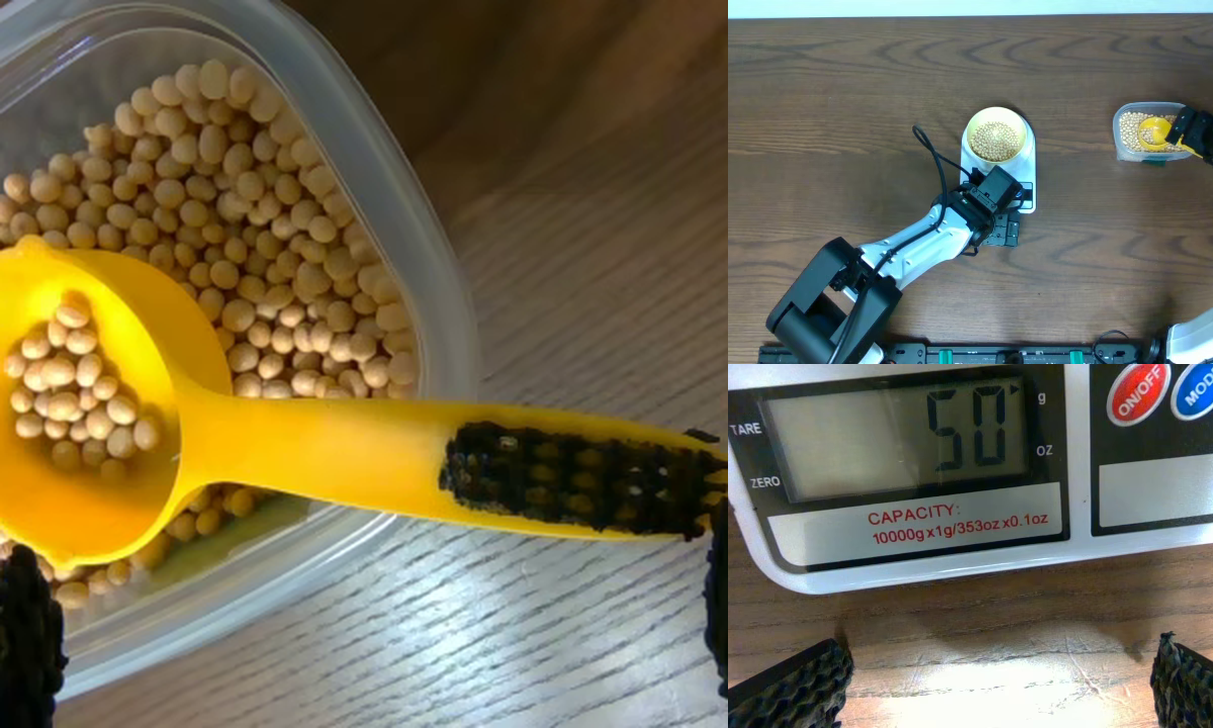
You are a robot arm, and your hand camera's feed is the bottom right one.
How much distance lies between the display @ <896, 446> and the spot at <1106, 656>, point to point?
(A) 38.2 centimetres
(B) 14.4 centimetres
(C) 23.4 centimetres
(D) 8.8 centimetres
D
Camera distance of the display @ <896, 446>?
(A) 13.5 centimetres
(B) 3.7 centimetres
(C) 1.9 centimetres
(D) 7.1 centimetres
D
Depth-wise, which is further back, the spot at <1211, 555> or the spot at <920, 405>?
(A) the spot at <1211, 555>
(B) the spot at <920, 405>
A
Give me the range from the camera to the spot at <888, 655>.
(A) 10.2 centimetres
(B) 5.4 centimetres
A
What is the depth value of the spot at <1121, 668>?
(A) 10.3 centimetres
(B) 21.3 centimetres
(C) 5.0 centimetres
A
